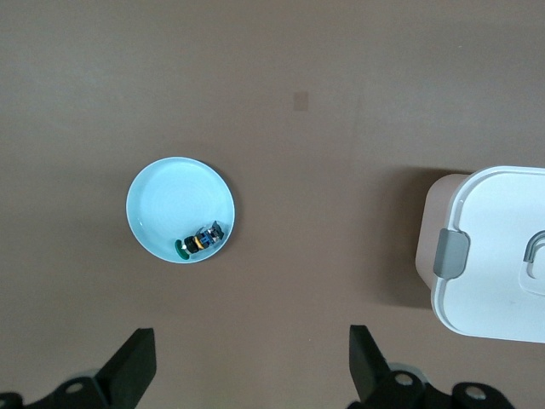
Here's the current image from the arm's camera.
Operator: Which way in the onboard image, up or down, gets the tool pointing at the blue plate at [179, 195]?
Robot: Up.
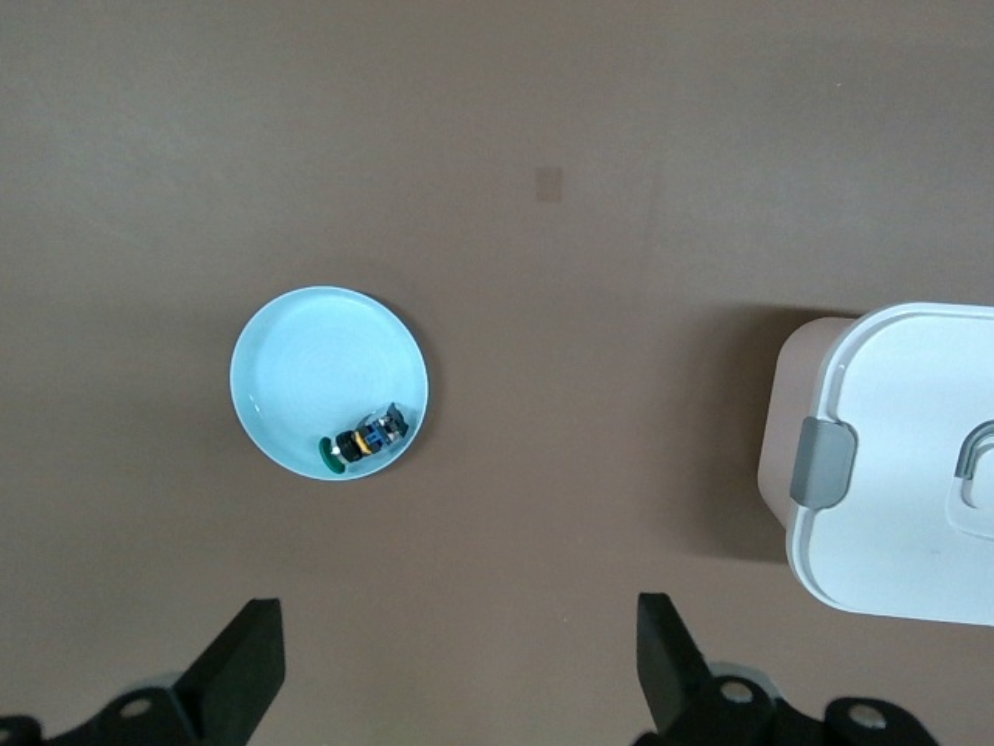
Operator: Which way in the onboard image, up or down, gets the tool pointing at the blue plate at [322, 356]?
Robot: Up.
